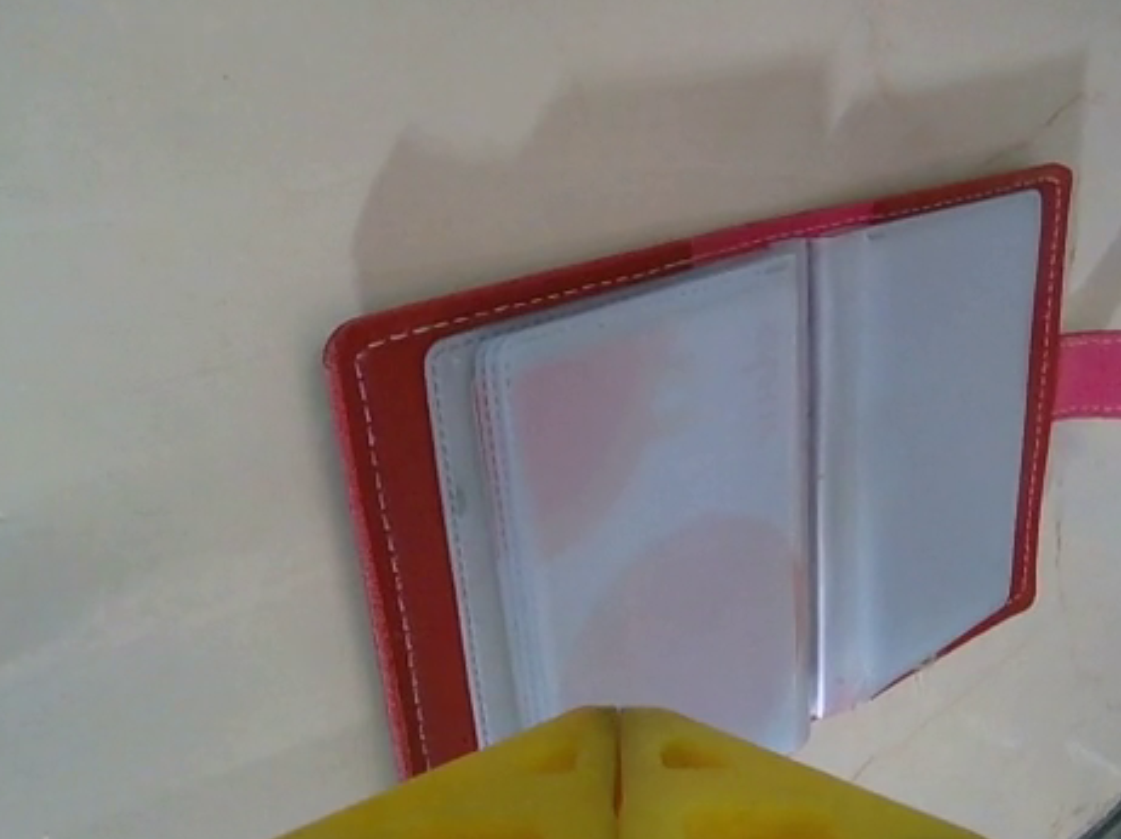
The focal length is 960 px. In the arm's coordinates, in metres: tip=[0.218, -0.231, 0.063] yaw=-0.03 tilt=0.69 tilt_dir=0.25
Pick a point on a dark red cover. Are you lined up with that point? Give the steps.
Dark red cover: pixel (377, 352)
Where the gripper would land, going straight down: (419, 600)
Offset right in the picture ~ -0.002 m
Offset up in the picture ~ 0.034 m
Picture right, in the arm's axes = (cos(yaw), sin(yaw)) = (cos(-0.03), sin(-0.03)) = (1.000, -0.030)
Picture up, in the arm's axes = (-sin(yaw), cos(yaw)) = (0.030, 1.000)
Move = offset right * picture right + offset up * picture up = -0.002 * (1.000, -0.030) + 0.034 * (0.030, 1.000) = (-0.001, 0.034) m
New position = tip + move = (0.218, -0.231) + (-0.001, 0.034) = (0.217, -0.197) m
Length of the move = sqrt((-0.001)**2 + 0.034**2) = 0.034 m
Lined up (within 0.02 m)? 0.034 >= 0.02, so no
